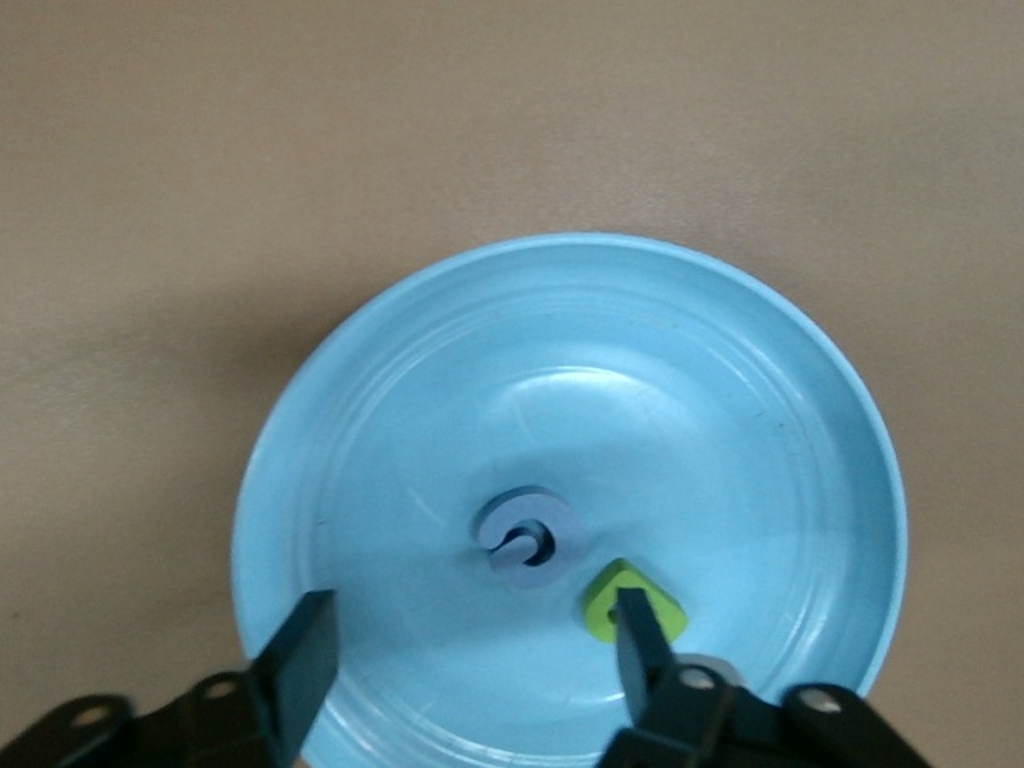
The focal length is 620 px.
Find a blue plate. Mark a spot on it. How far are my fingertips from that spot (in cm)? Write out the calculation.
Where the fingertips would meet: pixel (475, 612), depth ≈ 16.4 cm
Blue plate: pixel (624, 375), depth ≈ 18.9 cm
Ahead = object depth − fingertip depth = 18.9 − 16.4 = 2.5 cm
Right of the fingertips ≈ 4.4 cm
Down from the fingertips ≈ -6.3 cm
Straight-line distance = √(ahead² + right² + down²) = √(2.5² + 4.4² + (-6.3)²) = 8.1 cm
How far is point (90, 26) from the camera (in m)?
0.175
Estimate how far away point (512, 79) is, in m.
0.182
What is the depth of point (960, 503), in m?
0.206
